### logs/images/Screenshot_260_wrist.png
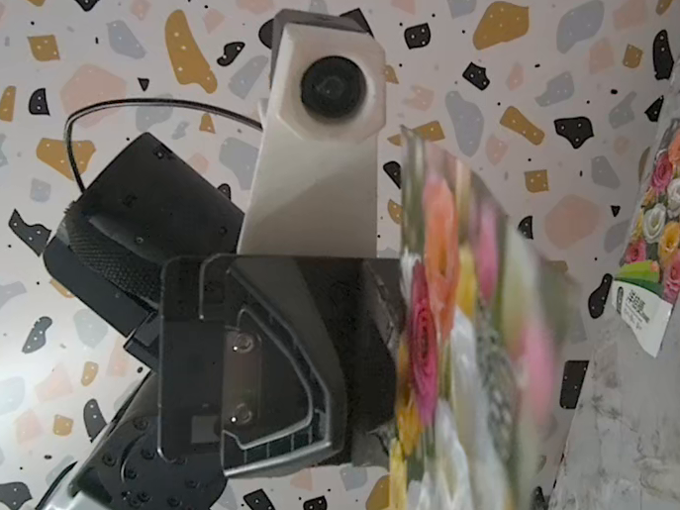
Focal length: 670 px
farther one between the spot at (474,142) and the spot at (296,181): spot at (474,142)
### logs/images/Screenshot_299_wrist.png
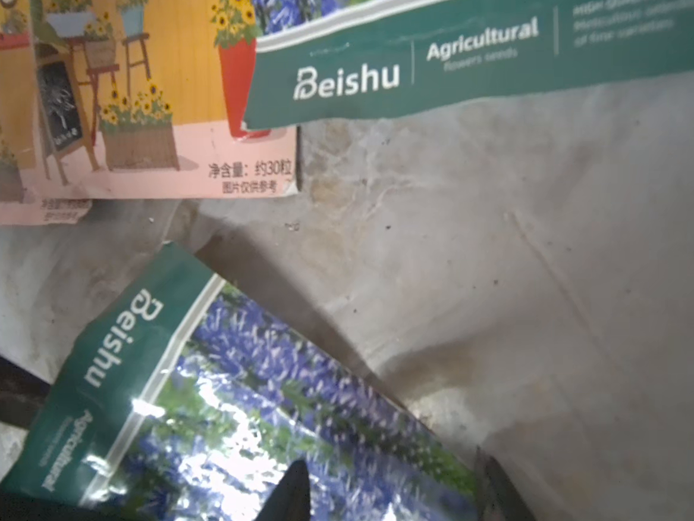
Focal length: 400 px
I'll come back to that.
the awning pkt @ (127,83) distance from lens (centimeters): 14
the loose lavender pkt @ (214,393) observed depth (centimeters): 11
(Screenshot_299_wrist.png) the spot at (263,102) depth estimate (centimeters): 11
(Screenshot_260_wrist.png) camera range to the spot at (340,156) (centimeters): 22
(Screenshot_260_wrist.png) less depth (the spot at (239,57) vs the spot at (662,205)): spot at (662,205)
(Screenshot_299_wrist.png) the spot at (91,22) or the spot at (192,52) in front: spot at (192,52)
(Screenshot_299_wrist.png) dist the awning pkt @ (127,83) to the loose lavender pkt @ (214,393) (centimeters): 10
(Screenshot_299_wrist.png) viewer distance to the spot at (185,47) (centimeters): 12
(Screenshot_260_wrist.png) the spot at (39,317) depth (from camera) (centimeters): 77
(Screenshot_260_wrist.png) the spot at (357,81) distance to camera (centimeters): 22
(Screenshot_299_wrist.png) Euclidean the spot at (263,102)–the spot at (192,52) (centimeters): 3
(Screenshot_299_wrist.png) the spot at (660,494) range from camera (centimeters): 8
